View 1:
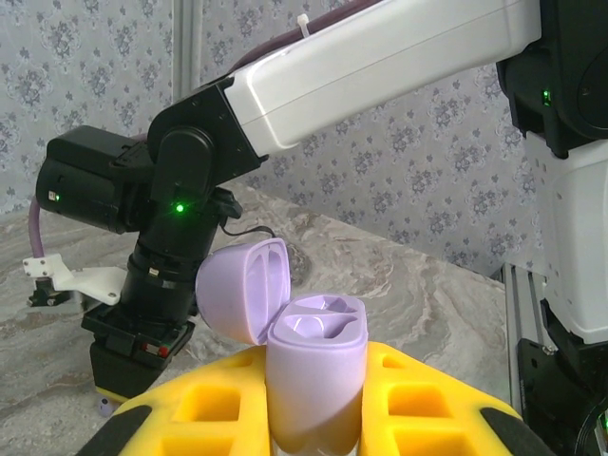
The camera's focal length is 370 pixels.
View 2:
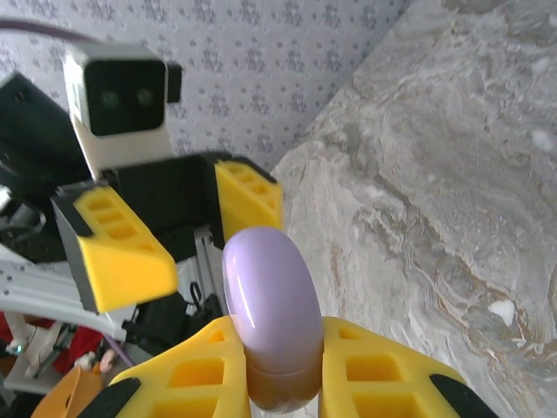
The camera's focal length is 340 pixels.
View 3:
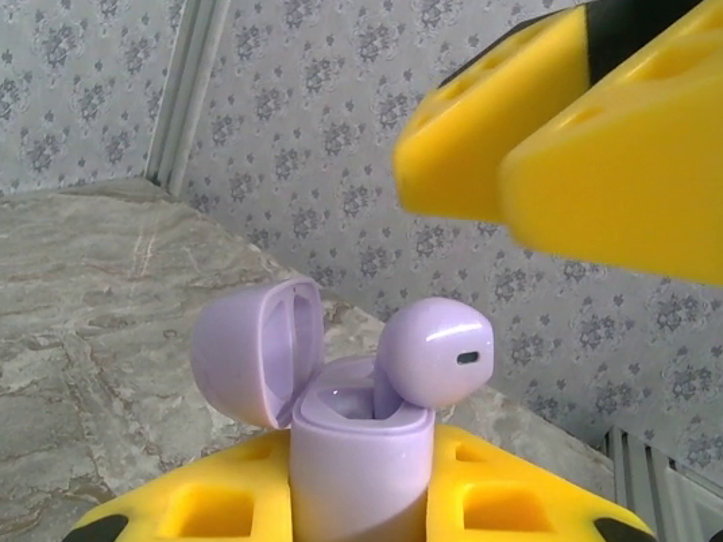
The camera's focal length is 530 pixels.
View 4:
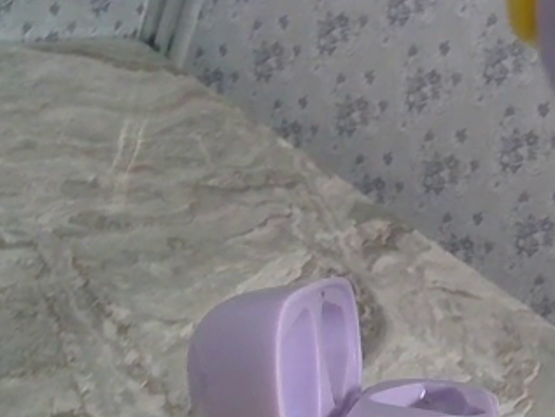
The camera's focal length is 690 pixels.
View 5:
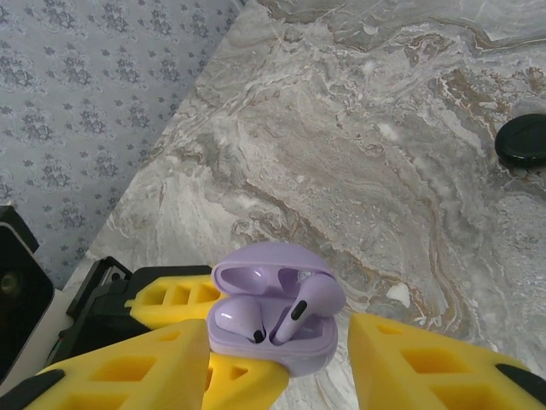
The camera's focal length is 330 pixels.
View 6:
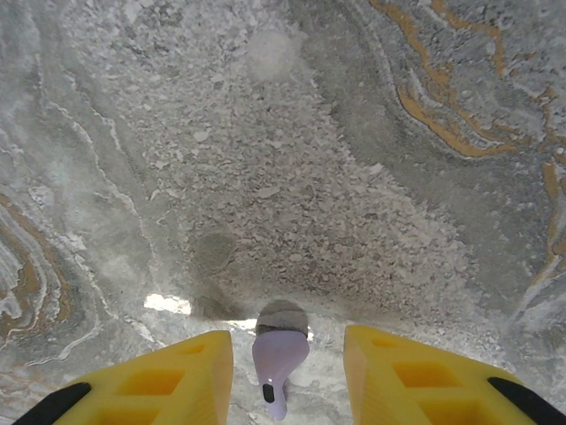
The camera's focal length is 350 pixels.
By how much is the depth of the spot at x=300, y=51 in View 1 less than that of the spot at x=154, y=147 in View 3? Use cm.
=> 59.8 cm
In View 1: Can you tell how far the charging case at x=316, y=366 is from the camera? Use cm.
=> roughly 6.3 cm
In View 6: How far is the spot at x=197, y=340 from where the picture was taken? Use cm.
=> roughly 8.3 cm
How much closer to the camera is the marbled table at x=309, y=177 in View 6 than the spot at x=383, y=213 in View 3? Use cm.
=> 61.8 cm
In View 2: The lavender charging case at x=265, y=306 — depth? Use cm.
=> roughly 7.4 cm
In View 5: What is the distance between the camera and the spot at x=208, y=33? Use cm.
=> roughly 69.7 cm
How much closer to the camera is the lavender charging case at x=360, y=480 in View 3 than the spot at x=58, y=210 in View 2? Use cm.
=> 8.5 cm
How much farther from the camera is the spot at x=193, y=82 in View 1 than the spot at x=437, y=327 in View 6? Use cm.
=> 69.8 cm
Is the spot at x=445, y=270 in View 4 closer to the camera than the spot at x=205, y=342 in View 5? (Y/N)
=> N
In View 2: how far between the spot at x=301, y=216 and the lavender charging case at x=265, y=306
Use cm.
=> roughly 49.7 cm
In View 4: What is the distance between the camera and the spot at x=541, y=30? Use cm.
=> roughly 8.2 cm
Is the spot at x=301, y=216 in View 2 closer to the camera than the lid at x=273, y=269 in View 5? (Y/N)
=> N
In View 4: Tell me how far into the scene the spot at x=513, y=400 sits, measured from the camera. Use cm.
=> roughly 47.8 cm
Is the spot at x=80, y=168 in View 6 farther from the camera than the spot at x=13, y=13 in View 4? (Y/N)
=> N
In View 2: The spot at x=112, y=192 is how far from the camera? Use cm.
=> roughly 16.4 cm
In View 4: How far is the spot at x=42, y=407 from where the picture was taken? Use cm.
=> roughly 34.4 cm
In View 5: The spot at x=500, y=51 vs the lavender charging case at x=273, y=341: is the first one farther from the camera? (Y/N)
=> Y
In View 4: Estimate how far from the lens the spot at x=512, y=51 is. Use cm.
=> roughly 63.6 cm
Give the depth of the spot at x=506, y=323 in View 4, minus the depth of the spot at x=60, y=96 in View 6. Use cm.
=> 47.5 cm
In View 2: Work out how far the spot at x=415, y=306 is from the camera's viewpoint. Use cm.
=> roughly 34.3 cm
